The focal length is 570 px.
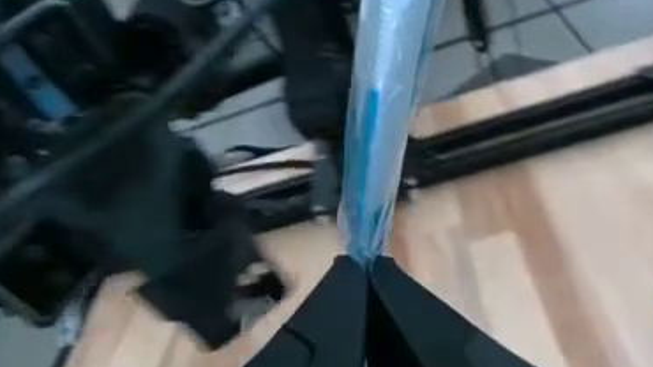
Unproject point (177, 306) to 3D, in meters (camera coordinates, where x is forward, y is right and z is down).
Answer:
(0.255, -0.067, 0.055)

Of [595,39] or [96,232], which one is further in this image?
[595,39]

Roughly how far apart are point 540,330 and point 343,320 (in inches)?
16.69

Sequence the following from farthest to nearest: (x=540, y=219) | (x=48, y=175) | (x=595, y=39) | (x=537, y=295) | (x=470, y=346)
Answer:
(x=595, y=39), (x=540, y=219), (x=537, y=295), (x=48, y=175), (x=470, y=346)

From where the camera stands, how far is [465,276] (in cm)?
52.6

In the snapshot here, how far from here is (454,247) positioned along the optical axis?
1.840ft

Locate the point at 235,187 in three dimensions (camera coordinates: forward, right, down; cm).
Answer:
(78.3, -12.5, 0.6)

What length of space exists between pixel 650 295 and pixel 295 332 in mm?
456

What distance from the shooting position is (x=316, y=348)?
69 mm

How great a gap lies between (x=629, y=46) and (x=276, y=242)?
1.622ft

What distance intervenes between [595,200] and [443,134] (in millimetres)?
197

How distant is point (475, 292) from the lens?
1.670 feet

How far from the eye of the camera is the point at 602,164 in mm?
580

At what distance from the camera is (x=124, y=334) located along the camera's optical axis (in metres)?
0.633

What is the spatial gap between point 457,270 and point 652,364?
175mm

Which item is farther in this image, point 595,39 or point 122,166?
point 595,39

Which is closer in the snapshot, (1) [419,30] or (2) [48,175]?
(1) [419,30]

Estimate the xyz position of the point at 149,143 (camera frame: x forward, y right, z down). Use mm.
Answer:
(230, -72, -16)

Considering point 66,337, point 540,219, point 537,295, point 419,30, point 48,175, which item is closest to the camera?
point 419,30

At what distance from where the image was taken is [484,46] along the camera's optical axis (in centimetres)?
147.3

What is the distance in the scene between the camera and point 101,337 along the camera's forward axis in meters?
0.641

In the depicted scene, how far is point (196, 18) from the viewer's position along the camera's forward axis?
364 millimetres
